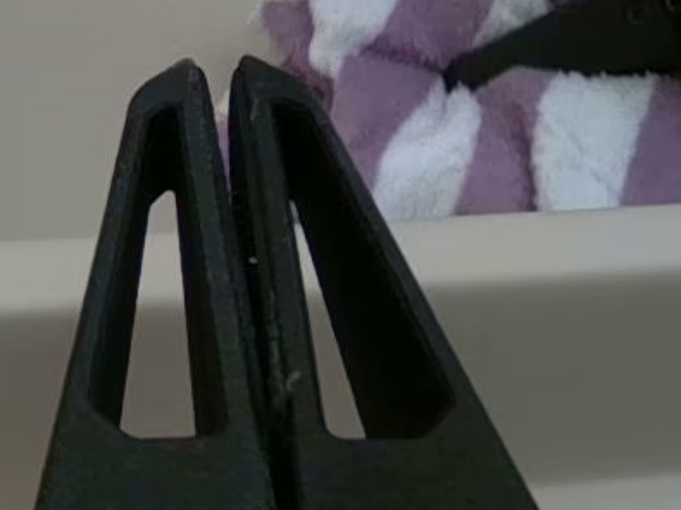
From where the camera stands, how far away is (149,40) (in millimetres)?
393

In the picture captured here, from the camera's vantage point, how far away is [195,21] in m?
0.417

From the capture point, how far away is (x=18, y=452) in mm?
173

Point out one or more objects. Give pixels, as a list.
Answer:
- towel (514, 119)

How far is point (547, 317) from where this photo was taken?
18.5cm

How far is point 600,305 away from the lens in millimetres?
187

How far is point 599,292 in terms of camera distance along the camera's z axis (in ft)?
0.606
